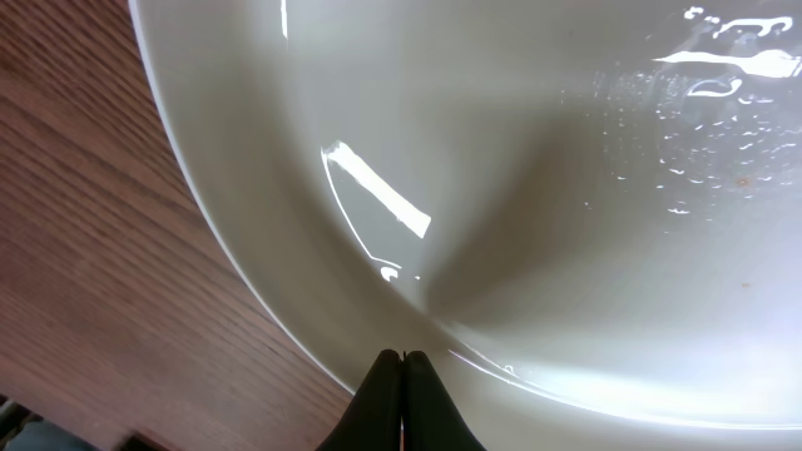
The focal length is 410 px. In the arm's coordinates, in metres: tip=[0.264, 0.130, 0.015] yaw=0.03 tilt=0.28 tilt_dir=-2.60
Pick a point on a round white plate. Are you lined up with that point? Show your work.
Round white plate: pixel (494, 174)
Where the gripper would land: (415, 316)
Error right in the image ≈ 0.015 m
Error up in the image ≈ 0.042 m
Image right, in the arm's axes = (cos(yaw), sin(yaw)) = (cos(0.03), sin(0.03)) = (1.000, 0.030)
Image up, in the arm's axes = (-sin(yaw), cos(yaw)) = (-0.030, 1.000)
Move = error right × image right + error up × image up = 0.015 × (1.000, 0.030) + 0.042 × (-0.030, 1.000) = (0.014, 0.042) m
Target = tip + move = (0.264, 0.130) + (0.014, 0.042) = (0.278, 0.172) m
Length of the move = √(0.014² + 0.042²) = 0.044 m
Lined up (within 0.02 m)? 0.044 ≥ 0.02, so no
